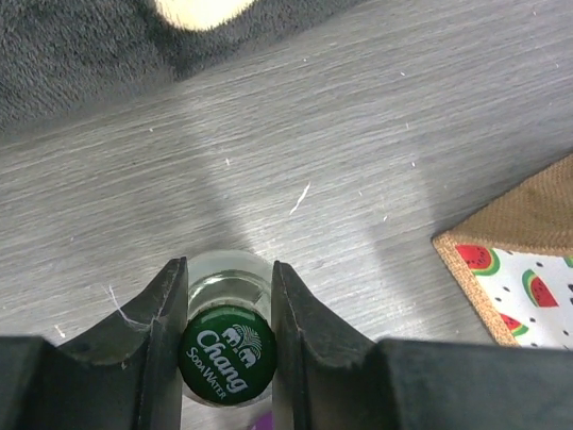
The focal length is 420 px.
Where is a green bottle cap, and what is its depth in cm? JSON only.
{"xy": [226, 351], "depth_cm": 10.8}
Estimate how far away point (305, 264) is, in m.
0.287
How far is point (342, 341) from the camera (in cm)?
7.9
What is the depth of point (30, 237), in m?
0.279
